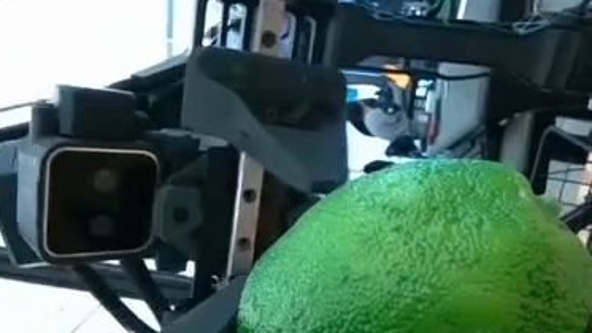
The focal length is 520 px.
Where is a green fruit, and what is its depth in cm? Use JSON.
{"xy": [418, 305], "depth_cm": 6.8}
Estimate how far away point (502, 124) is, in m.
0.967
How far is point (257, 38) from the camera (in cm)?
19.3
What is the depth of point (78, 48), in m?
3.500
